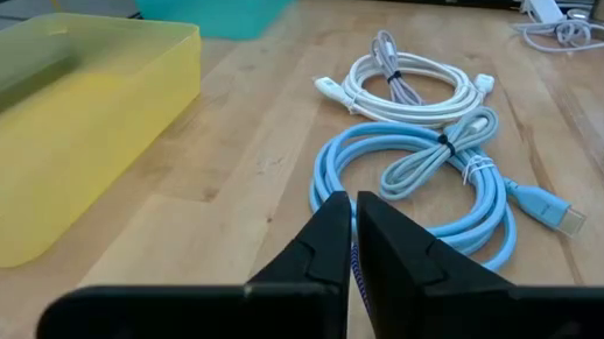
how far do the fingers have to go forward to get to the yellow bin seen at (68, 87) 0.284m
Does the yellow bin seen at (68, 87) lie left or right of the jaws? left
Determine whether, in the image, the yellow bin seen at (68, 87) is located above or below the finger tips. above
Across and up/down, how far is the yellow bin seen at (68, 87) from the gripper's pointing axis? left: 0.267m; down: 0.028m
